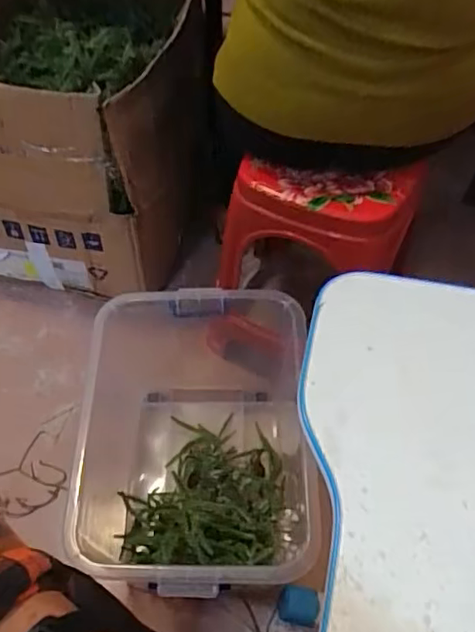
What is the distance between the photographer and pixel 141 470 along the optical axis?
1.070 metres

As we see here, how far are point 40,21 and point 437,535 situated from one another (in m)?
1.498

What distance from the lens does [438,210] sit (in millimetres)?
1509

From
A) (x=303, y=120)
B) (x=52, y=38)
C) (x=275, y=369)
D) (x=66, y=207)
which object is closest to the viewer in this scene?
(x=303, y=120)

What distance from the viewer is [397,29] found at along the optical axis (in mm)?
761

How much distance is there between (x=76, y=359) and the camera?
1169 mm

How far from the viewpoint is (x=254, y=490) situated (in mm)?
994

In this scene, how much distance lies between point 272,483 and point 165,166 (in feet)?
1.875

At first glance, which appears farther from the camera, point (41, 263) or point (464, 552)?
point (41, 263)

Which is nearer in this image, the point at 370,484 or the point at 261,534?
the point at 370,484

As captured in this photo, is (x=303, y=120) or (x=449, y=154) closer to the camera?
(x=303, y=120)

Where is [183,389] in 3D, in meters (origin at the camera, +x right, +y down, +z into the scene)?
(-0.109, 0.149, 1.147)

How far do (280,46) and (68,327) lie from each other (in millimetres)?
702

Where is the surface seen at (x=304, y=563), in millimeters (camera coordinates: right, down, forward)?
(83, 310, 710)

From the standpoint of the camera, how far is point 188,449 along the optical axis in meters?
1.041

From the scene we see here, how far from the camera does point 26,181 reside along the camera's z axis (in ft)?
3.448

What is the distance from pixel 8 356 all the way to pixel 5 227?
0.274 meters

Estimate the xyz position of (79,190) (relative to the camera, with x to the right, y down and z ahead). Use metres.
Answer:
(-0.290, -0.227, 1.057)

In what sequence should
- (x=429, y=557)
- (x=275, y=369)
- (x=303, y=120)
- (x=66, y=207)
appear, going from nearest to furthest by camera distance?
(x=429, y=557)
(x=303, y=120)
(x=66, y=207)
(x=275, y=369)

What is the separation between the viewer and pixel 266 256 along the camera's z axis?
1.336 metres

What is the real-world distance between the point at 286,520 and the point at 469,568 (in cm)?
63.2

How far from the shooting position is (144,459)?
1074mm

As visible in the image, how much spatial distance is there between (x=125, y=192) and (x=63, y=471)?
1.739 ft
